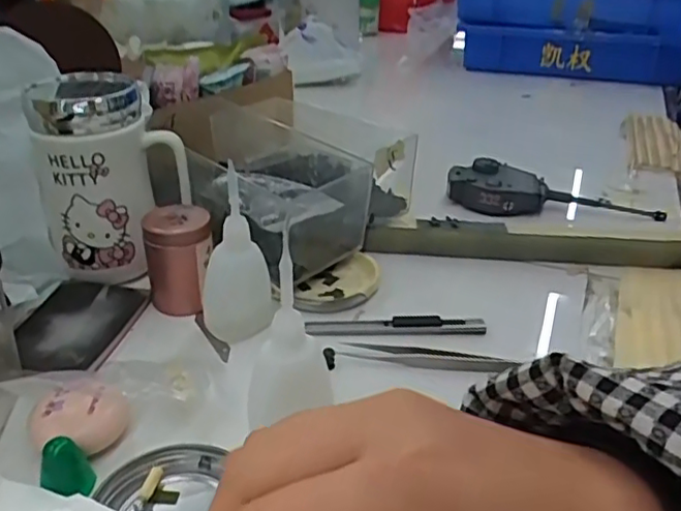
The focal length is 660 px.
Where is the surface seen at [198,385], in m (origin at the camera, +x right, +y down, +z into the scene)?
(-0.078, 0.072, 0.362)

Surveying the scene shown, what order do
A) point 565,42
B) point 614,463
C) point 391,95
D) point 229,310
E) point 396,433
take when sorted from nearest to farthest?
point 396,433 < point 614,463 < point 229,310 < point 565,42 < point 391,95

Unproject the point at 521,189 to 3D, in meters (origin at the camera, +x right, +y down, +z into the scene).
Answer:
(0.162, -0.059, 0.590)

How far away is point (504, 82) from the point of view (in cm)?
108.6

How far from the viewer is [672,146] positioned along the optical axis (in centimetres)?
73.2

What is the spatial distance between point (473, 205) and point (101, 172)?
32.6cm

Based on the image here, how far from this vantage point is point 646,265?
0.515 metres

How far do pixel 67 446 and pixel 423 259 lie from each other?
0.303 meters

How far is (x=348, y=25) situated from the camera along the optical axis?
1.098 metres

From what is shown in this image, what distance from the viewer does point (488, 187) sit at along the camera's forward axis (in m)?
0.583

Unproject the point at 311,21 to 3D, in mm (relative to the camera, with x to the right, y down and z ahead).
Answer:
(-45, -361, 1010)

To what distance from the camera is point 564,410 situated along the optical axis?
21.0 cm

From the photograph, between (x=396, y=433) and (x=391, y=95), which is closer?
(x=396, y=433)

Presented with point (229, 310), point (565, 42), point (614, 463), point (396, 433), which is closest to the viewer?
point (396, 433)

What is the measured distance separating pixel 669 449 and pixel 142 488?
23.8 cm

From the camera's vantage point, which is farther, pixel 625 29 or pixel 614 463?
pixel 625 29

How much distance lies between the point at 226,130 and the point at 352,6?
577 millimetres

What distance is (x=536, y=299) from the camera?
511 millimetres

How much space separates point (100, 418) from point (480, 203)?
38.1cm

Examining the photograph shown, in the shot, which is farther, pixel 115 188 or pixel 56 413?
pixel 115 188

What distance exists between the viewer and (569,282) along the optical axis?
505 mm

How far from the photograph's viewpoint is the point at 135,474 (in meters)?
0.324

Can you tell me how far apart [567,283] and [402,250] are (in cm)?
13.0
